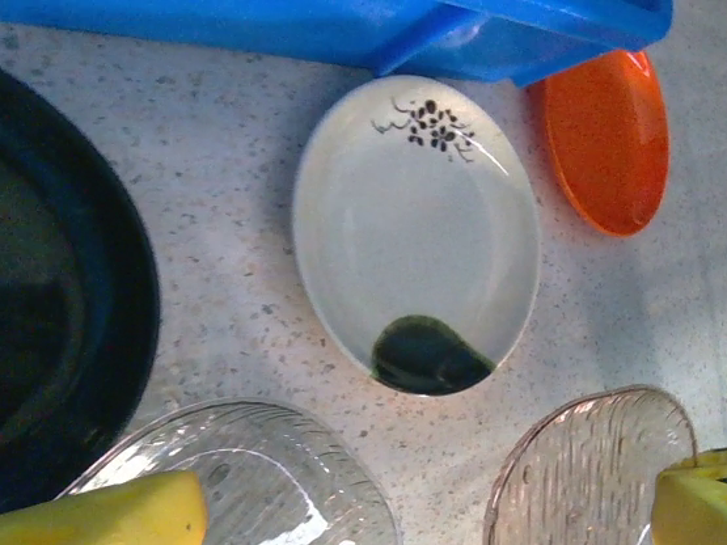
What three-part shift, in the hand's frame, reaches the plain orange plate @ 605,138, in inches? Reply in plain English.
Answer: Estimate: 5.0 inches to the right, 0.8 inches up and 12.4 inches forward.
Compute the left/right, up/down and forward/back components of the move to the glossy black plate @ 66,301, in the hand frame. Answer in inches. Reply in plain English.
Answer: That's 4.5 inches to the left, 0.1 inches up and 3.0 inches forward.
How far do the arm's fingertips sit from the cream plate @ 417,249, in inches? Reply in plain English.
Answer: It measures 7.0 inches.
